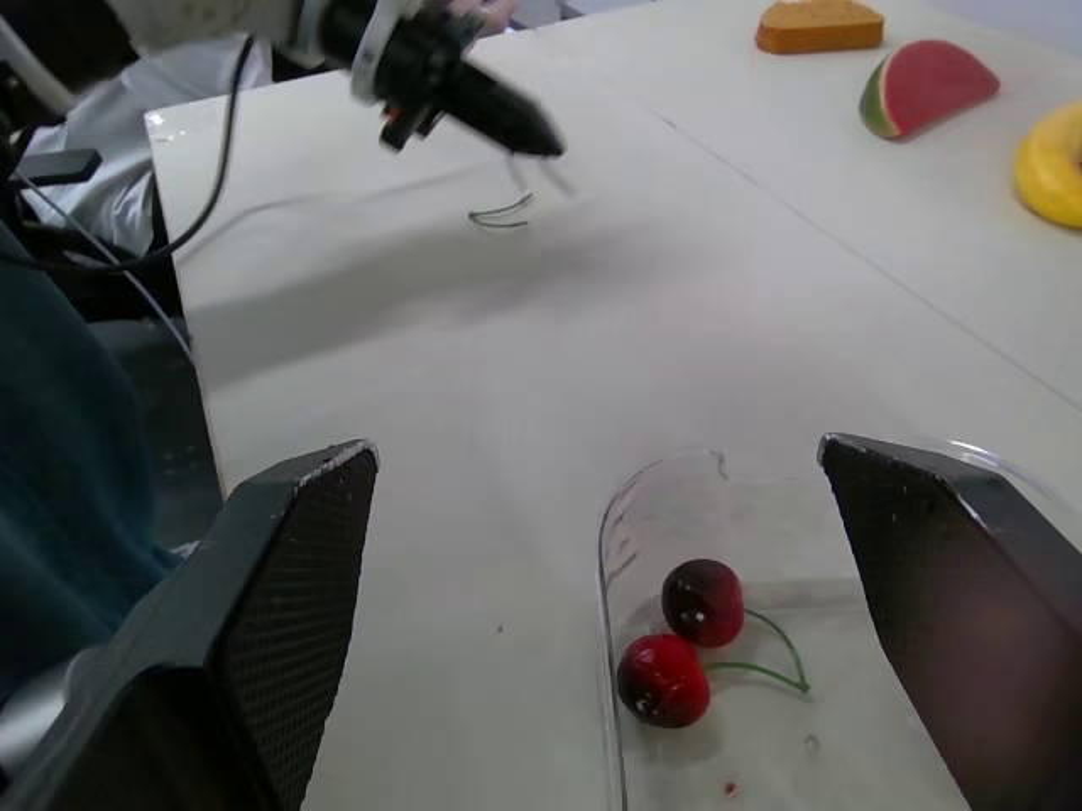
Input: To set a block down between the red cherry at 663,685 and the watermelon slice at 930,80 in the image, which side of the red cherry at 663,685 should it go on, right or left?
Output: right
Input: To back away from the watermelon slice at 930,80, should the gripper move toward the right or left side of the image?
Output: left
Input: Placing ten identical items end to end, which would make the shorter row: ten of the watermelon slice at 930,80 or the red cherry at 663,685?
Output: the red cherry
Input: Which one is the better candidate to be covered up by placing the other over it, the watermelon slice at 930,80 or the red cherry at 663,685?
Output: the red cherry
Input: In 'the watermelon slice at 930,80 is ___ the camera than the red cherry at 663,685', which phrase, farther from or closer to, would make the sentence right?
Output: farther from
